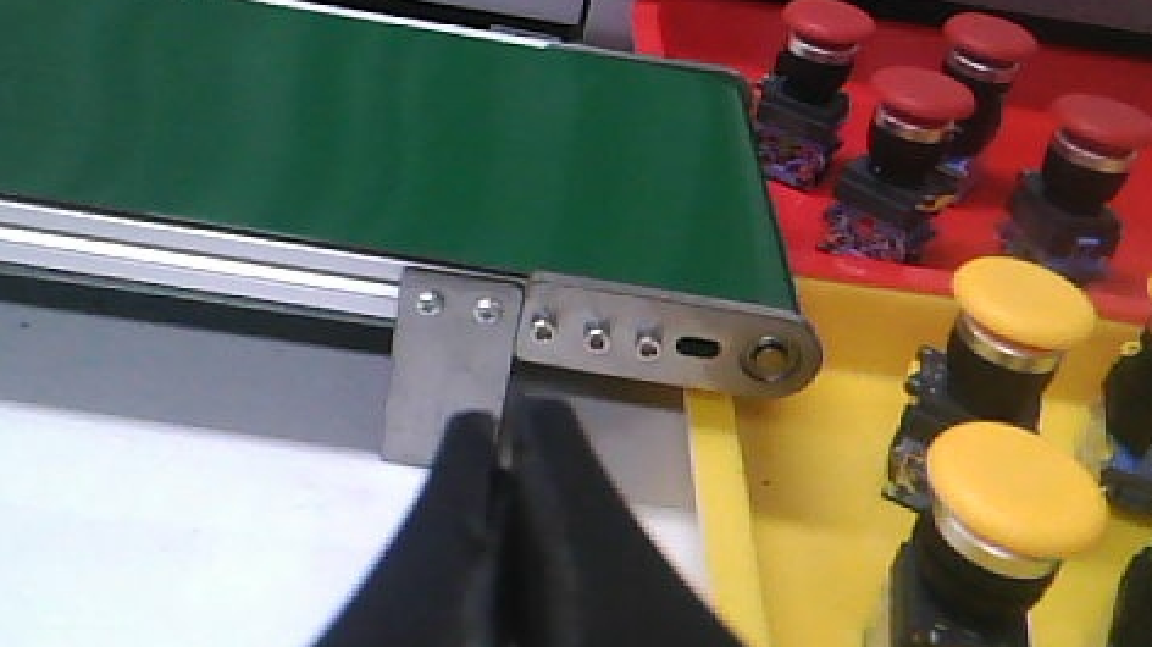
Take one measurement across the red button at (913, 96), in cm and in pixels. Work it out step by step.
Physical size ≈ 3.5 cm
Opposite edges: (877, 96), (972, 96)
Size in pixels = 972 − 877 = 95 px
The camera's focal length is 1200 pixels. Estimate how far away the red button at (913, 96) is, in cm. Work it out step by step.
Distance from the camera = focal length × physical size / size in pixels = 1200 × 3.5 / 95 = 44.2 cm
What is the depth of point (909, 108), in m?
0.44
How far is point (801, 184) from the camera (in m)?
0.52
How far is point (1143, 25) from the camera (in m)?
0.60
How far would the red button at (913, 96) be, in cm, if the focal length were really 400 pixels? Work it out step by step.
Distance from the camera = focal length × physical size / size in pixels = 400 × 3.5 / 95 = 14.7 cm
